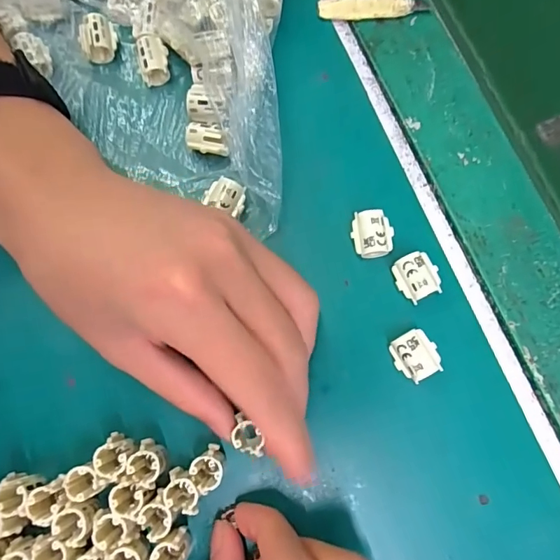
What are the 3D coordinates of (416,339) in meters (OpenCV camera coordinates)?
(0.064, 0.028, 0.215)

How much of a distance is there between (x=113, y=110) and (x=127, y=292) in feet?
0.45

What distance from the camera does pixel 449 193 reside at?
0.24 meters

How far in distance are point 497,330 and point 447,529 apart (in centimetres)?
9.7

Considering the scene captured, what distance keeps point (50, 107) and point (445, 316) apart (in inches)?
8.34

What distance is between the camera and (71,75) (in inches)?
9.92

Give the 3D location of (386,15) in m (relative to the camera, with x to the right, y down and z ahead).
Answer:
(0.060, -0.149, 0.260)

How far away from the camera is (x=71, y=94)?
24.8 cm

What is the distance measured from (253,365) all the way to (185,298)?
36mm

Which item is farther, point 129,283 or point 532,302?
point 532,302

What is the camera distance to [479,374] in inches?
8.69

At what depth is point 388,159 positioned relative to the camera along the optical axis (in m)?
0.25

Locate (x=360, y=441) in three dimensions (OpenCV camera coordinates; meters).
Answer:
(0.039, 0.077, 0.222)

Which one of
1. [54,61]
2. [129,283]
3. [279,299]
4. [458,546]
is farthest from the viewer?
[54,61]

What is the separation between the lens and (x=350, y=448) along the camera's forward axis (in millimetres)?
221

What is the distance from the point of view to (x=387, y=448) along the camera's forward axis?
220 millimetres

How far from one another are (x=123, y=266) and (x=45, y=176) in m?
0.07

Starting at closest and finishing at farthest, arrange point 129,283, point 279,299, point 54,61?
point 129,283
point 279,299
point 54,61

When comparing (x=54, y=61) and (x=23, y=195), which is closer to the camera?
(x=23, y=195)

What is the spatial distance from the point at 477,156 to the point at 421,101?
43 millimetres

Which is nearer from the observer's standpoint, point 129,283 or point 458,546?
point 129,283

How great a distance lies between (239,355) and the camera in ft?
0.55

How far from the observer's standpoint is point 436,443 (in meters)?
0.22
